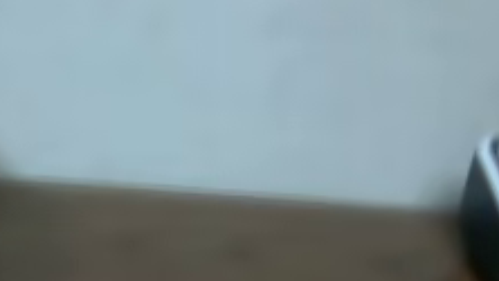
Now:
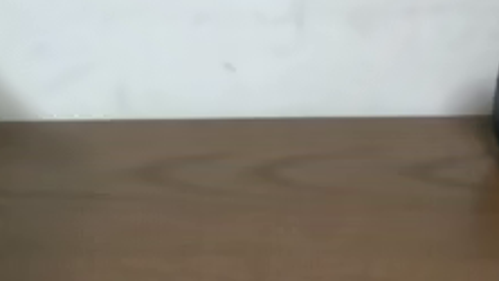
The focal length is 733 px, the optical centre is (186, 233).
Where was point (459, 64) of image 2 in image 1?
[432, 159]
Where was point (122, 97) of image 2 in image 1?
[106, 166]
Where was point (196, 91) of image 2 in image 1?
[178, 166]
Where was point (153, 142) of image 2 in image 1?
[133, 212]
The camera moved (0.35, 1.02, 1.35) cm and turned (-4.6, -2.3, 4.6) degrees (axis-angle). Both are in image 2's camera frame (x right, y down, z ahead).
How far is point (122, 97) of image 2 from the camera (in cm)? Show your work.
In image 1: (106, 166)
Lens distortion: small
Without the rotation = (106, 166) rotated by (4.6, 2.3, -4.6) degrees = (127, 112)
Shift in y = 112 − 97 = 15 px
Pixels from centre = 112 − 233 = -121 px
Depth = (focal length × move down − pixels from centre × move ahead) ÷ shift = (733 × 1.02 − (-121) × 1.35) ÷ 15 = (747.66 − (-163.35)) ÷ 15 = 911.01 ÷ 15 = 60.7 cm
